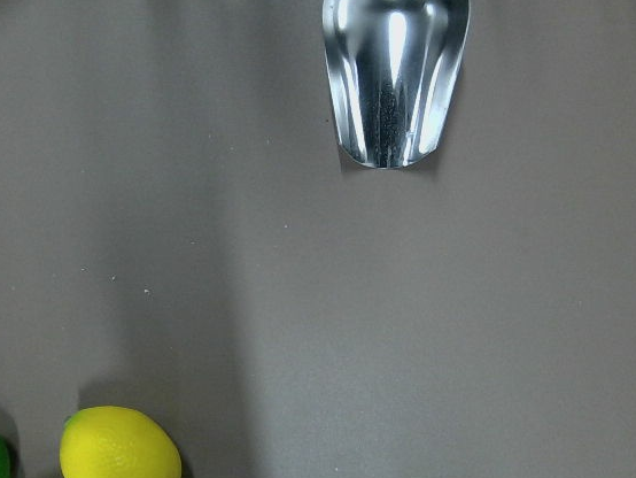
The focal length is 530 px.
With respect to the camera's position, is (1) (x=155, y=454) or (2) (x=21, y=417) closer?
(1) (x=155, y=454)

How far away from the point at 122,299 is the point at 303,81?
0.210 metres

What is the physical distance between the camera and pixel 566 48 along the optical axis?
38.4cm

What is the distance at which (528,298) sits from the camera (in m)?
0.387

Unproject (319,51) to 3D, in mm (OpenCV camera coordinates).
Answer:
(1, -136, 388)

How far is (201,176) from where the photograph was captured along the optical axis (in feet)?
1.281

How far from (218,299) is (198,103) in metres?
0.145

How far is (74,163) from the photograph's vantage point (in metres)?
0.392

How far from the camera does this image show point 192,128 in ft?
1.280

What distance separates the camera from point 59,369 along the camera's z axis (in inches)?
15.55

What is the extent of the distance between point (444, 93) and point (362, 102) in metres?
0.057

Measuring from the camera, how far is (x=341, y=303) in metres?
0.390

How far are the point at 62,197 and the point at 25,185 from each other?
3.0 centimetres

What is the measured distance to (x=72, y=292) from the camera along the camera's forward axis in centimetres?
39.4

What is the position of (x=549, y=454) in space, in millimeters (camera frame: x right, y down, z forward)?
(168, 156, 388)

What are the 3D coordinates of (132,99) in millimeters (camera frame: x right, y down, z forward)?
(-137, -103, 391)

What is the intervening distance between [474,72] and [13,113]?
342mm

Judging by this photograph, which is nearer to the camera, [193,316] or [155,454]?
[155,454]

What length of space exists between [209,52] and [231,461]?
0.995 ft

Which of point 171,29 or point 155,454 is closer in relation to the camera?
point 155,454

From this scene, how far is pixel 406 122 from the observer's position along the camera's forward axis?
0.374m
